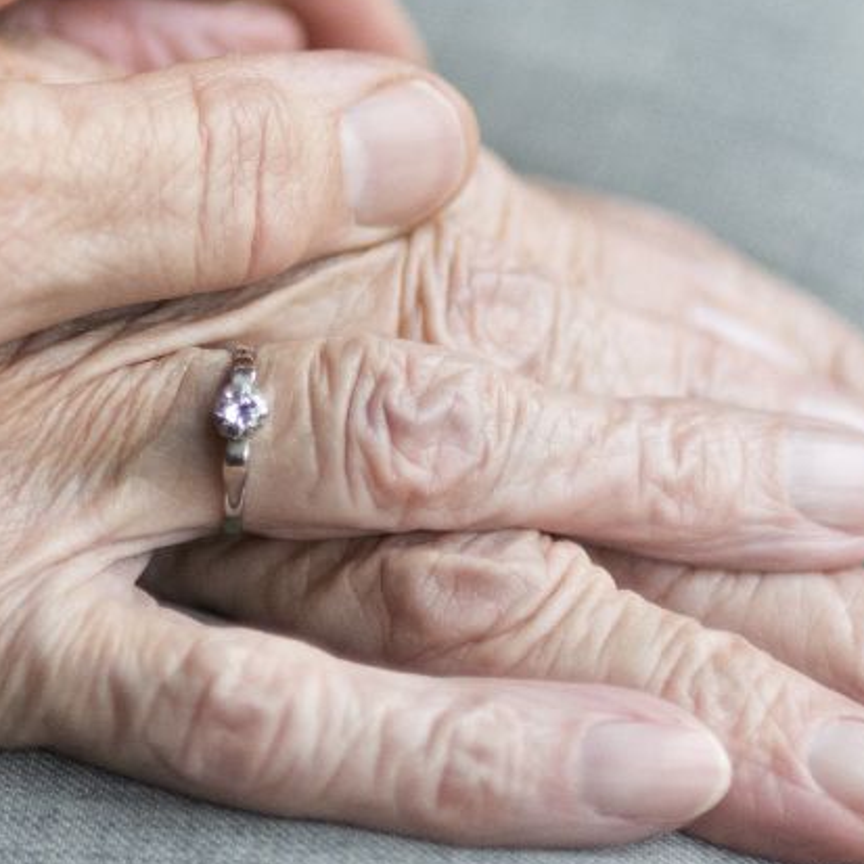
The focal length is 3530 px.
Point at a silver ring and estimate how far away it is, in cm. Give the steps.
Pixel: (237, 434)
Edge pixels: (229, 534), (245, 348)
Size in pixels = sqrt((245 - 229)**2 + (534 - 348)**2) = 187 px
Real size ~ 1.7 cm
Distance from the camera = focal length * real size / size in pixels = 3530 * 1.7 / 187 = 32.1 cm
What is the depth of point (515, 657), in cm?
31.9
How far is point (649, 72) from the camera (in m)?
0.403
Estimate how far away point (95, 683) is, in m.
0.307
